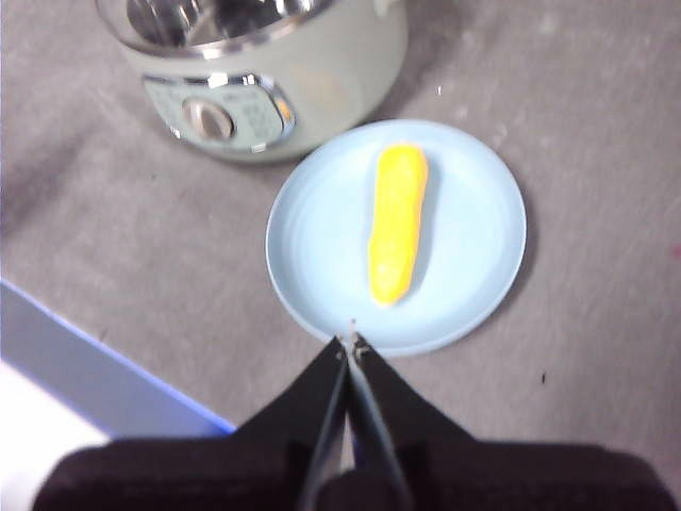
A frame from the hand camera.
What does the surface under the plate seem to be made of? It looks like a grey, stone-like or concrete material.
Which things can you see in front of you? I can see a pot-like appliance with a knob, a round plate, a long yellow object and my gripper.
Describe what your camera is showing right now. My gripper is pointing toward a light-blue plate with a long yellow object on it, beside a pale green cooking appliance on a grey surface.
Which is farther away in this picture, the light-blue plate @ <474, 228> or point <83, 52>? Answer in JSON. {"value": "point <83, 52>"}
